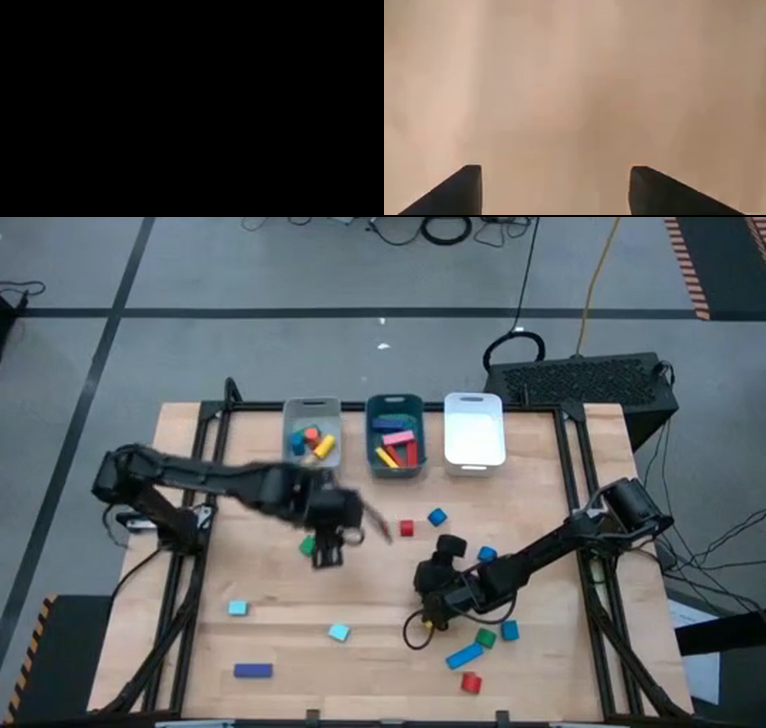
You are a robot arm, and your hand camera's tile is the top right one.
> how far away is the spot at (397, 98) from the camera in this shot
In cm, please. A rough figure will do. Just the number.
28
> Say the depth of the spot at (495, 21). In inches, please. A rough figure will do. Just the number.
11
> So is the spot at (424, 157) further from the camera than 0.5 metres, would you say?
no
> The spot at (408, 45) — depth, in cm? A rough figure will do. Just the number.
28
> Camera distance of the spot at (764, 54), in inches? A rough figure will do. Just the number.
11
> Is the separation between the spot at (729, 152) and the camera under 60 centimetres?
yes
